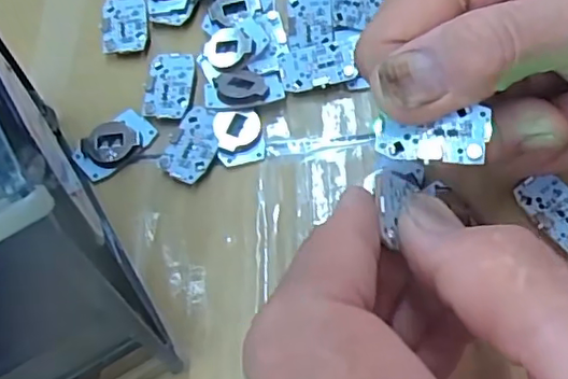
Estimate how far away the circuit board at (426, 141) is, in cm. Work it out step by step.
Edges: (373, 131), (493, 131)
Actual size ≈ 3.2 cm
Apparent size = 493 - 373 = 120 px
Focal length ≈ 620 px
Distance = focal length * actual size / apparent size = 620 * 3.2 / 120 = 16.5 cm
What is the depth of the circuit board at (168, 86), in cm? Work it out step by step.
Edges: (168, 53), (168, 119)
Actual size ≈ 2.6 cm
Apparent size = 119 - 53 = 66 px
Distance = focal length * actual size / apparent size = 620 * 2.6 / 66 = 24.4 cm
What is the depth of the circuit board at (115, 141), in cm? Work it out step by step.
Edges: (81, 170), (146, 119)
Actual size ≈ 3.1 cm
Apparent size = sqrt((146 - 81)^2 + (170 - 119)^2) = 83 px
Distance = focal length * actual size / apparent size = 620 * 3.1 / 83 = 23.2 cm
